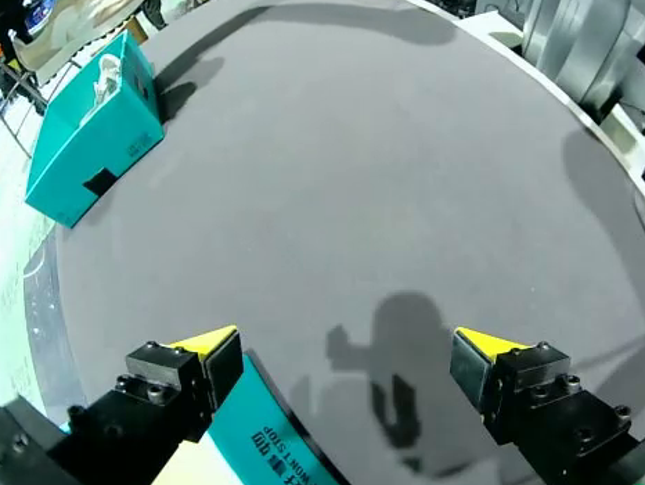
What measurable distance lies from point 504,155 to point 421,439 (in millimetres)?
367

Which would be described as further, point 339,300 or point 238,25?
point 238,25

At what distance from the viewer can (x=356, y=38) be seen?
45.5cm

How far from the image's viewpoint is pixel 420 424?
0.252 m

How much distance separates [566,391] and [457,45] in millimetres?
574

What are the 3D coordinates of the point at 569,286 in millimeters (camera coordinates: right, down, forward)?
(293, 58, 257)

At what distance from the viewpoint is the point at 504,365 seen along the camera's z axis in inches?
2.73

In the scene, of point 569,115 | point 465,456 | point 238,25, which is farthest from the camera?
point 238,25

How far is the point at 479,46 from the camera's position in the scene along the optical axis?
0.404 m

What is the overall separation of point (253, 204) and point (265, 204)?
1.6 centimetres

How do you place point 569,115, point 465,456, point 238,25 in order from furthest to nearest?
point 238,25, point 569,115, point 465,456

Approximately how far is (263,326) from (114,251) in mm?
306

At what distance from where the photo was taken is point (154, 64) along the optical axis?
58.7 cm

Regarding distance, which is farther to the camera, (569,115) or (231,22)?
(231,22)

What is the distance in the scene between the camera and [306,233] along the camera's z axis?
34.4 centimetres

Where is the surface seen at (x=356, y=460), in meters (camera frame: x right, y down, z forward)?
(0.028, 0.237, 0.252)

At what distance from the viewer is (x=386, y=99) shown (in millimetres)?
389

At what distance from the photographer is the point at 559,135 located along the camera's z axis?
0.318 m

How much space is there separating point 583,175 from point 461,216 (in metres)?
0.226

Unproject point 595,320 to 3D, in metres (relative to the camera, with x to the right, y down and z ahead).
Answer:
(0.331, 0.105, 0.234)

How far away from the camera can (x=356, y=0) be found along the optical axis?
0.518 m
